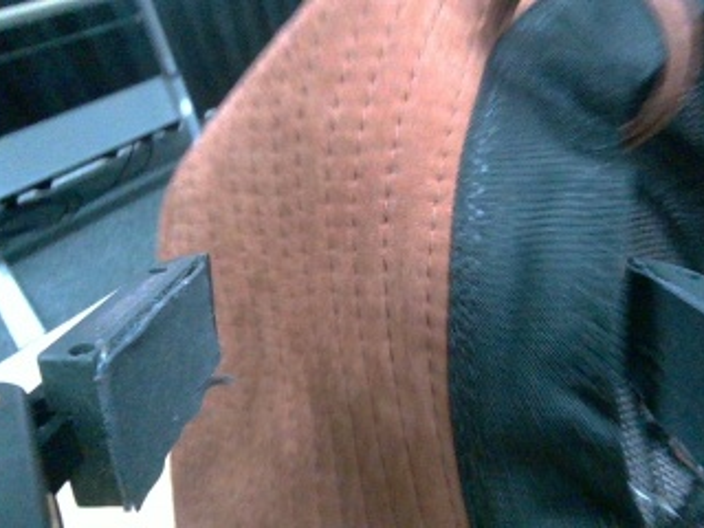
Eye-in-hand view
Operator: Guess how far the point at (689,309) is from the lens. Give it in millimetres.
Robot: around 74 mm
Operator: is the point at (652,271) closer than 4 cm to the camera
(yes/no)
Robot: no
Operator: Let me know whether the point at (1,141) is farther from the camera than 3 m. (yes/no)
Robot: no
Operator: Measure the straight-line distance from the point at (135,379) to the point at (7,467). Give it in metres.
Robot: around 0.020 m
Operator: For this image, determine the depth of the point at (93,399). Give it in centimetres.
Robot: around 6.6 cm
